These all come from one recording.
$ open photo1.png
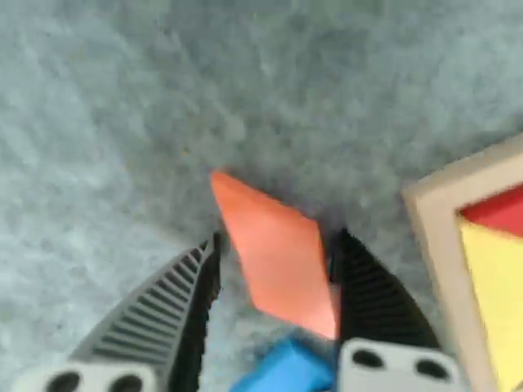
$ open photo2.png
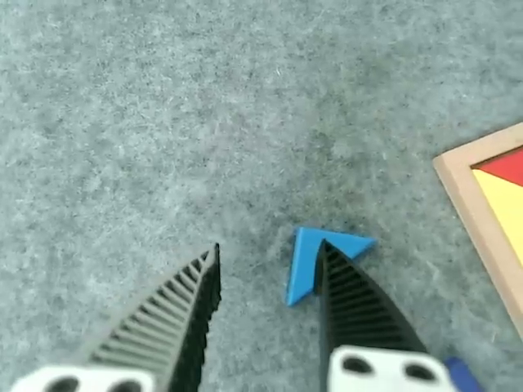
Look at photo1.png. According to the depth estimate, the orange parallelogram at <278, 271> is 4 inches from the camera.
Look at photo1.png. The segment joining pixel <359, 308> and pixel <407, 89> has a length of 2 inches.
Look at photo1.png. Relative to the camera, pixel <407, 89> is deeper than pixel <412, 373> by 1 inch.
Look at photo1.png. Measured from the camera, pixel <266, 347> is 5 inches away.
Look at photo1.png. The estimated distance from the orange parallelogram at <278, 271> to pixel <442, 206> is 2 inches.
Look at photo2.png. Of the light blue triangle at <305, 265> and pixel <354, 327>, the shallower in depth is pixel <354, 327>.
